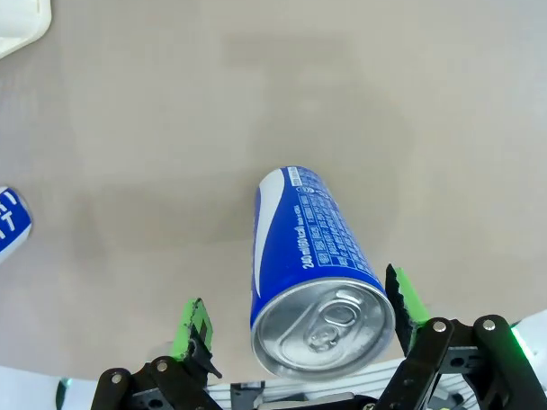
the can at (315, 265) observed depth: 0.102m
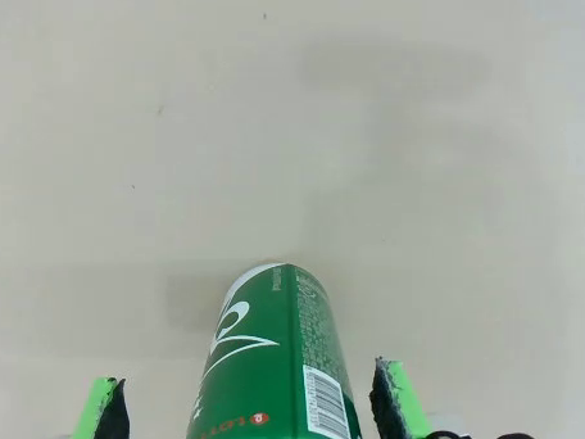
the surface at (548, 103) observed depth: 0.180m
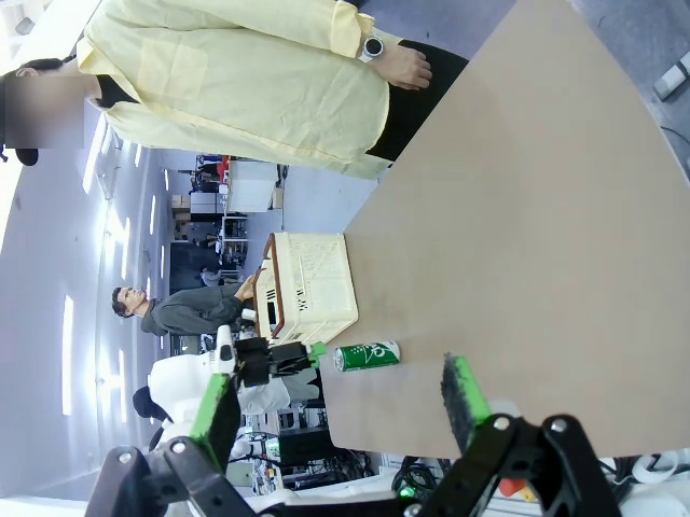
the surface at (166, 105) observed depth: 0.639m
